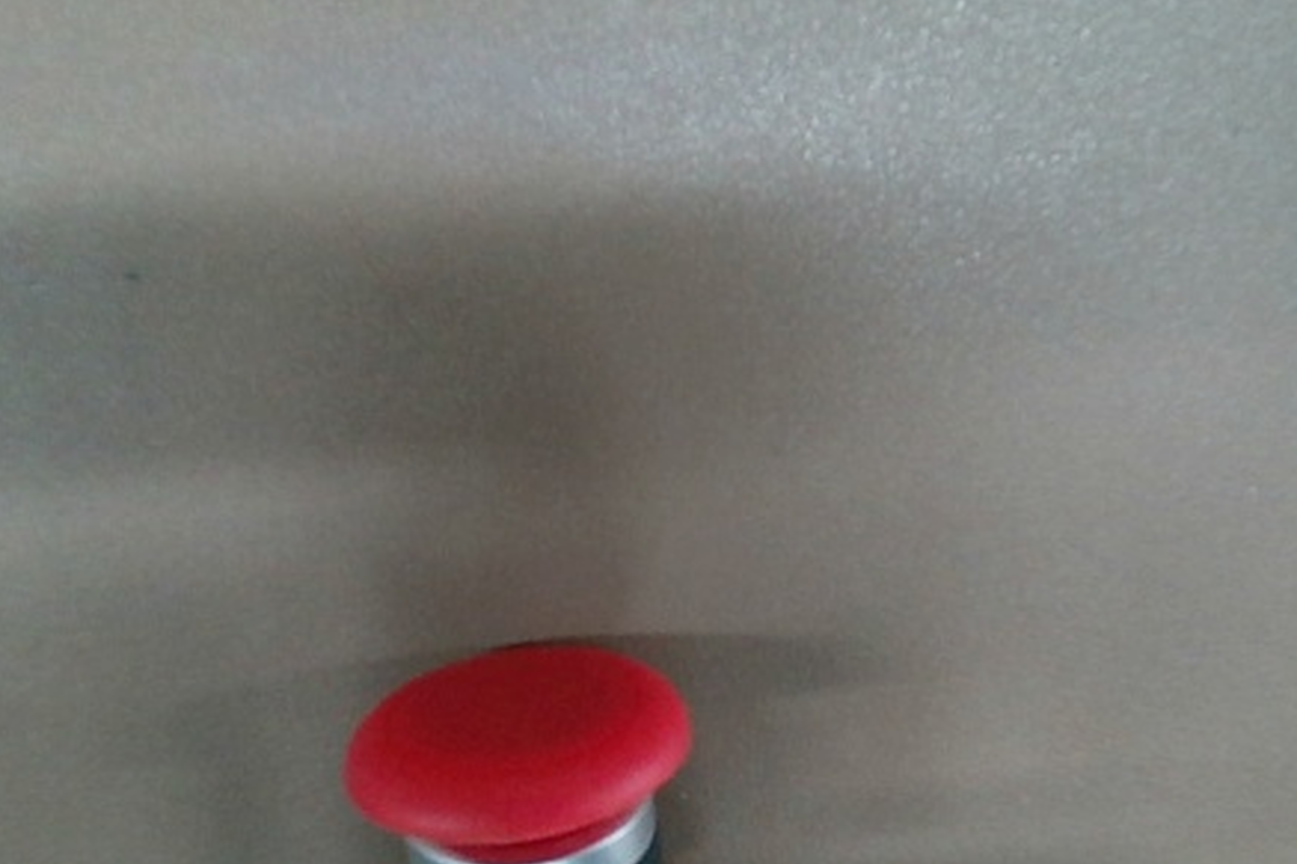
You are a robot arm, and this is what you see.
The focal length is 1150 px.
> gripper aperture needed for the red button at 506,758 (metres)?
0.040 m.
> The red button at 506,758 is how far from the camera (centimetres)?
12.9 cm.
